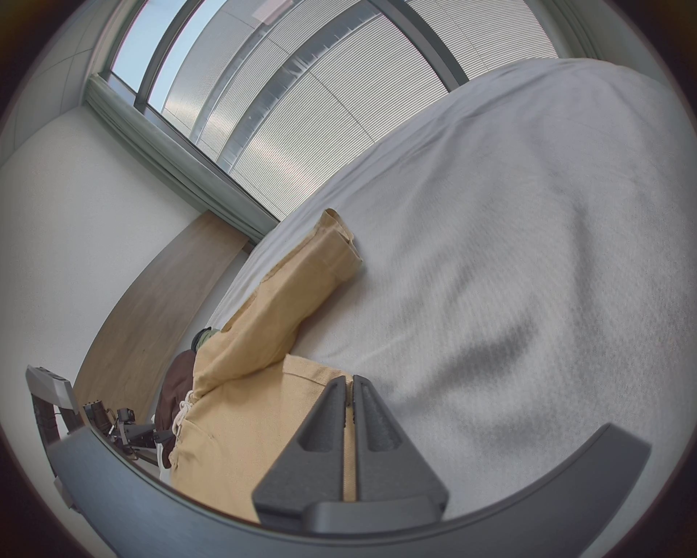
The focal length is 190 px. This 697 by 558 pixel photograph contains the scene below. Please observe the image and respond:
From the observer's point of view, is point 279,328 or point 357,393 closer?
point 357,393

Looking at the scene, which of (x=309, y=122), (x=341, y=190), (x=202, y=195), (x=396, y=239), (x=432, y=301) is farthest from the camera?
(x=202, y=195)

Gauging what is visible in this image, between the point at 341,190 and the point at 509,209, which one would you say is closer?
the point at 509,209

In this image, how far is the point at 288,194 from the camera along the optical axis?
1157 millimetres

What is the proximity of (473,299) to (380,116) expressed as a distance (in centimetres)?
110.8

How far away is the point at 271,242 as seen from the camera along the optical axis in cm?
80.4

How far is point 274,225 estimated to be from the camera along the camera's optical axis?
1230 mm

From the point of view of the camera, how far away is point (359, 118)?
31.03 inches

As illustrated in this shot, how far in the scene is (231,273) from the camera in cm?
111.4

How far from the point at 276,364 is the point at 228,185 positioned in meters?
1.322

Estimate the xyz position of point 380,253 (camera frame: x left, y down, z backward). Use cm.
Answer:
(-2.7, -2.2, -15.6)

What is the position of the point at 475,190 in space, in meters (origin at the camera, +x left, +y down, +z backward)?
(-0.097, -0.067, -0.117)

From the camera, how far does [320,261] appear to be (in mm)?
134

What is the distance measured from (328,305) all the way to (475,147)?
0.742 feet

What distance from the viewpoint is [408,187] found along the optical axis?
19.8 centimetres

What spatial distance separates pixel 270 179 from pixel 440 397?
136.6 cm

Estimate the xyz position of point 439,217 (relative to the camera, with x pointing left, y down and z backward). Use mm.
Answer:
(-69, -47, -130)

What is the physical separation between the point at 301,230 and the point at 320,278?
1.179 feet

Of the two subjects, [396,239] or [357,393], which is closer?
[357,393]

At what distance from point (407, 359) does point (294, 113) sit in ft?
4.079

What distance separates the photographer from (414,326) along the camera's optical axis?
93mm

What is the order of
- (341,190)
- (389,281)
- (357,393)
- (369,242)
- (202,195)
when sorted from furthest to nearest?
(202,195) > (341,190) > (369,242) > (389,281) > (357,393)

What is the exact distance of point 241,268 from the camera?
1092 millimetres
